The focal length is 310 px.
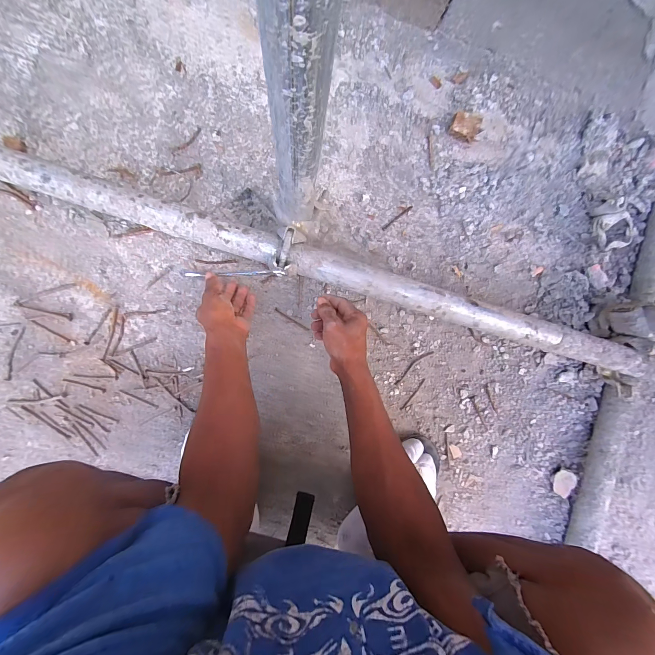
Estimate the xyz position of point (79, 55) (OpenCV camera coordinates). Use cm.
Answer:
(-43.6, -47.9, 55.1)

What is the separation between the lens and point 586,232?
619 mm

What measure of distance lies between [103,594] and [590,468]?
78.6 centimetres

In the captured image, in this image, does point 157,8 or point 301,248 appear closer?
point 301,248

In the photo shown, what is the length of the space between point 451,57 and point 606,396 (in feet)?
2.352

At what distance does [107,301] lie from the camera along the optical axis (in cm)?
55.9

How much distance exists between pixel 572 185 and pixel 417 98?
34.8cm

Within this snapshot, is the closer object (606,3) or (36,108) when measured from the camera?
(606,3)

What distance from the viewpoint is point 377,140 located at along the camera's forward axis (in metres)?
0.591

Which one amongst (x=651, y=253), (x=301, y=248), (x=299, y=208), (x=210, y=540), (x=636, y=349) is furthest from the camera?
(x=651, y=253)

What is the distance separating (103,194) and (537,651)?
2.151 feet

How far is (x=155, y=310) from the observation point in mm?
566

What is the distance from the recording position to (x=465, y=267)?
0.615 metres

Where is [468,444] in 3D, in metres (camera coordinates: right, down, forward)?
(0.282, 0.235, 0.627)

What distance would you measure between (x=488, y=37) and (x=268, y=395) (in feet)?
2.412

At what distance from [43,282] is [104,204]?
221 mm

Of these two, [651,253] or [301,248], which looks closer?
[301,248]

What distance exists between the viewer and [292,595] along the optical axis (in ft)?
0.793

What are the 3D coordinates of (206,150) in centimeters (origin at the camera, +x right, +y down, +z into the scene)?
(-22.1, -32.3, 57.1)

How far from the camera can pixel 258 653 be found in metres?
0.190

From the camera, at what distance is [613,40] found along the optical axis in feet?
1.590

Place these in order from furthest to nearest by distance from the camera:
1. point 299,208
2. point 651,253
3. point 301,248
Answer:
point 651,253, point 301,248, point 299,208

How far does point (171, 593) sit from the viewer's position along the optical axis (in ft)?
0.651
